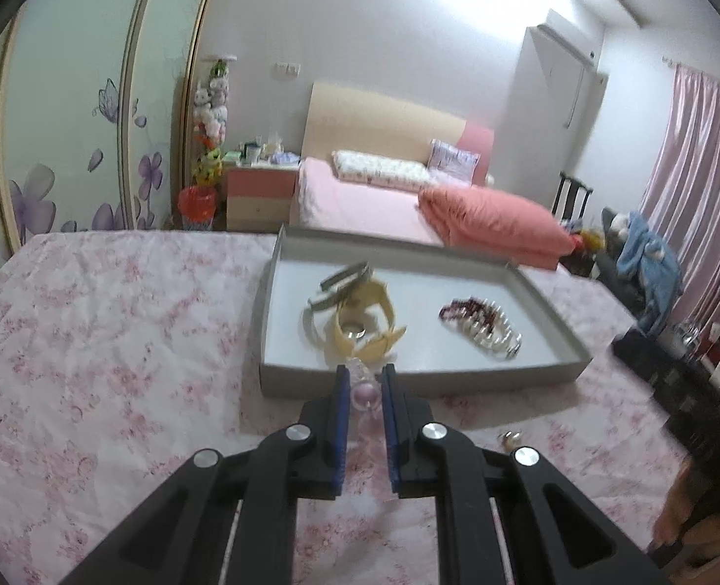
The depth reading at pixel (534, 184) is two hundred forty-four centimetres.
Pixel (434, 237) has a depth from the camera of one hundred thirty centimetres.
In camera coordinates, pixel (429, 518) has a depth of fourteen centimetres.
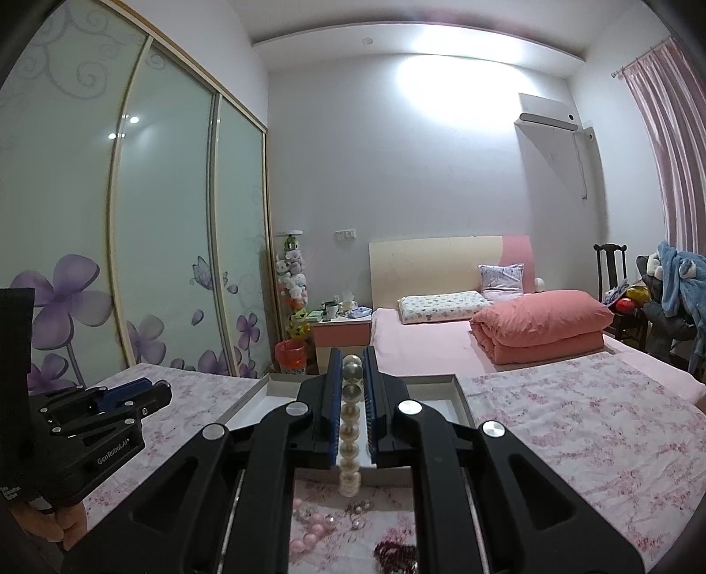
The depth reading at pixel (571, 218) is two hundred centimetres.
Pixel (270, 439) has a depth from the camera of six centimetres.
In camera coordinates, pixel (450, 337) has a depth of one hundred fifty centimetres.
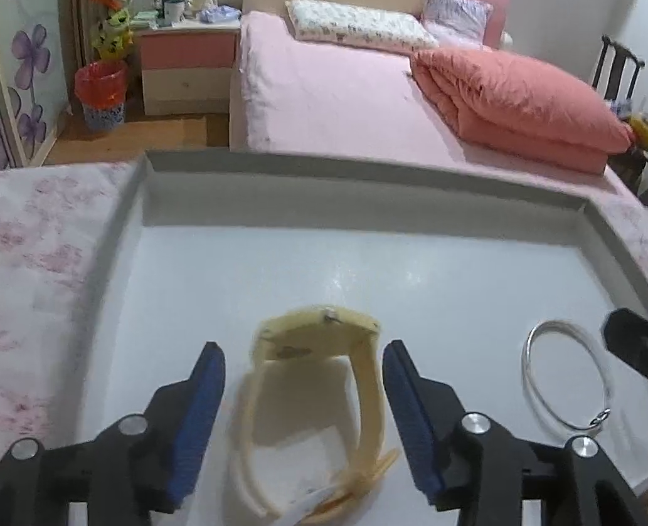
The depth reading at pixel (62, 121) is one hundred forty-four centimetres.
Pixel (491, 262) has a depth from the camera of twenty-two centimetres.
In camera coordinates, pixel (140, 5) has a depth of one hundred forty-five centimetres.
